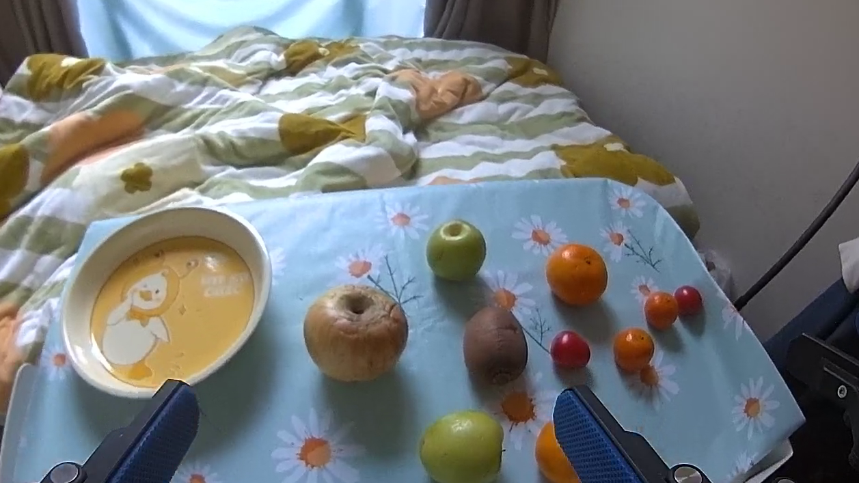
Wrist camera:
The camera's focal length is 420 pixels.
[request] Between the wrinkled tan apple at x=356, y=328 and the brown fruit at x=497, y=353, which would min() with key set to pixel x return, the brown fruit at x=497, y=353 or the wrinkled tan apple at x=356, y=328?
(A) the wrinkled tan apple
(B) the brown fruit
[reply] (A) the wrinkled tan apple
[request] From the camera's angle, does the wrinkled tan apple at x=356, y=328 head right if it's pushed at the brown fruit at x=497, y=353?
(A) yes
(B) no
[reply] (A) yes
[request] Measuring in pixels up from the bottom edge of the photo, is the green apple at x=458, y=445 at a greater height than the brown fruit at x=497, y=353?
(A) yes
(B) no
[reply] (B) no
